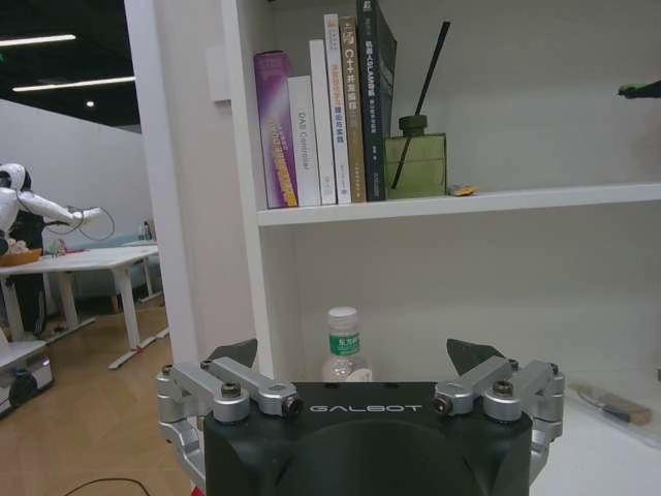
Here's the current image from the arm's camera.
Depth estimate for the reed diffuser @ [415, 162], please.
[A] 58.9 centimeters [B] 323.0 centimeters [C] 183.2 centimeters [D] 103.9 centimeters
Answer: [A] 58.9 centimeters
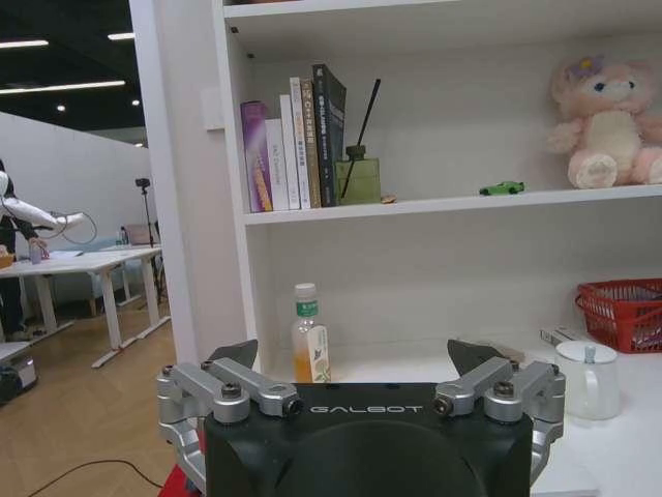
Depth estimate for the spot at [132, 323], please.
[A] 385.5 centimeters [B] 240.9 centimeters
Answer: [A] 385.5 centimeters
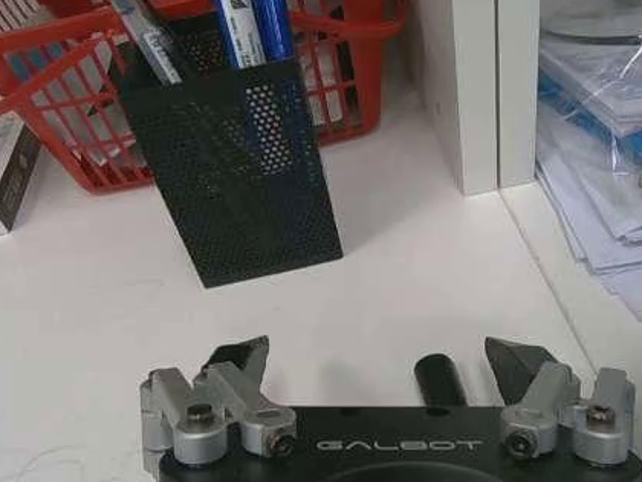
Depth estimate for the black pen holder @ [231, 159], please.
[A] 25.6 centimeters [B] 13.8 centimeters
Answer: [A] 25.6 centimeters
